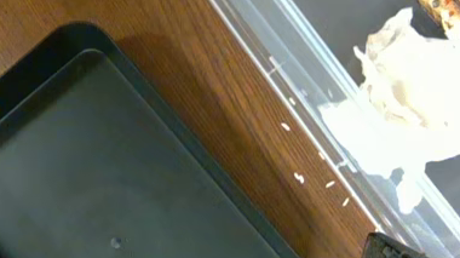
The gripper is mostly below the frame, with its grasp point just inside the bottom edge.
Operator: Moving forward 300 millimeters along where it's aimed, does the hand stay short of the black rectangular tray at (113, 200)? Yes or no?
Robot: No.
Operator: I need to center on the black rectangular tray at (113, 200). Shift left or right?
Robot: left
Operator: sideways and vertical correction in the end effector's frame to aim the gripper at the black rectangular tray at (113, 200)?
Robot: Left by 45 millimeters and down by 112 millimeters.
